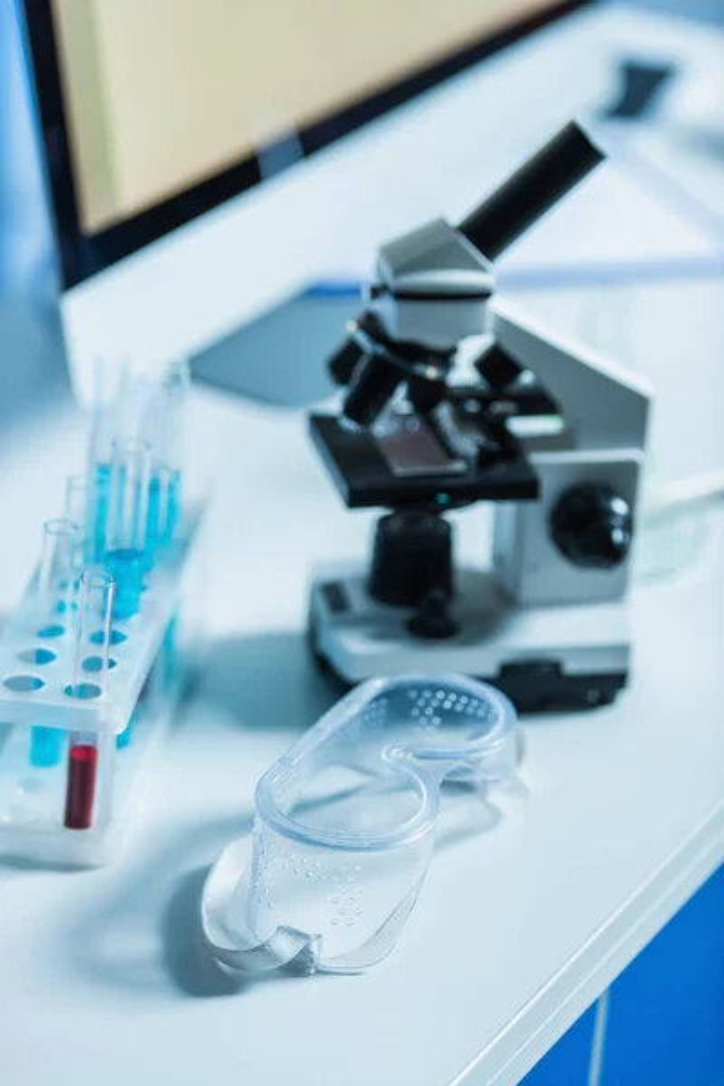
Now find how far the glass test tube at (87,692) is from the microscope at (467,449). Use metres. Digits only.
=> 0.26
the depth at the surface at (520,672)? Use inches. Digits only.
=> 47
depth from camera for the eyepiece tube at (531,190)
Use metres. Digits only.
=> 1.15
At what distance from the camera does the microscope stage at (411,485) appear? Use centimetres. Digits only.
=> 115
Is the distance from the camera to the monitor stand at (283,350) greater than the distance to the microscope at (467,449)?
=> Yes.
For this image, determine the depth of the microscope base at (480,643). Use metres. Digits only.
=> 1.19
